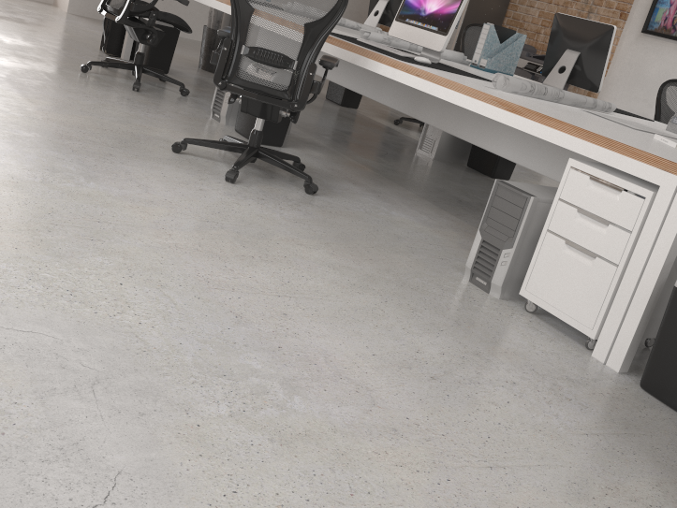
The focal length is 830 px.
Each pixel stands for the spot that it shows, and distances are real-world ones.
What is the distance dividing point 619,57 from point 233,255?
6.56 m

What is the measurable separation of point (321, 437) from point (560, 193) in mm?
1695

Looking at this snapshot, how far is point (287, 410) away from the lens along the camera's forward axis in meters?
2.10

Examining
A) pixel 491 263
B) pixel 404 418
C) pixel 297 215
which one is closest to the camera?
pixel 404 418

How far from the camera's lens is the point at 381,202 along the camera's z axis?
4.55 m

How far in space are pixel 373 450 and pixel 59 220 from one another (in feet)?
4.87

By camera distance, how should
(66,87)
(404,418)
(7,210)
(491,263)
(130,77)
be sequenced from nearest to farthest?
(404,418), (7,210), (491,263), (66,87), (130,77)

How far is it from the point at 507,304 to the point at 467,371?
86cm

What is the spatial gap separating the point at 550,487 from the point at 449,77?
2330 millimetres

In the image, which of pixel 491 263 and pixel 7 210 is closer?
pixel 7 210

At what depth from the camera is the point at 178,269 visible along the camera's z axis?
277 centimetres

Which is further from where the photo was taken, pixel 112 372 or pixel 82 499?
pixel 112 372

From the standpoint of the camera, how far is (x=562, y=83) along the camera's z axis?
17.3 ft

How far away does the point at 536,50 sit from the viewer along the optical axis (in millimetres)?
9130

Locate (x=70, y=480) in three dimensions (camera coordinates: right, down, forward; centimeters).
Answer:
(-52, 44, 160)

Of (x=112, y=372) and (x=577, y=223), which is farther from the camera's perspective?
(x=577, y=223)

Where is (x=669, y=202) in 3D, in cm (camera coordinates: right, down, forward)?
(114, -18, 292)

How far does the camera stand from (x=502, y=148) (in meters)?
4.69

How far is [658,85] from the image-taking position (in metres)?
8.08

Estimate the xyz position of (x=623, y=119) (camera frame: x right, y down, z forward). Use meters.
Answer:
(1.53, -0.73, 4.52)

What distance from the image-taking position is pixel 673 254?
2943 millimetres

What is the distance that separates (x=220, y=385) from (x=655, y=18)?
735 centimetres

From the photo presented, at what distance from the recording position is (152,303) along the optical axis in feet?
8.07
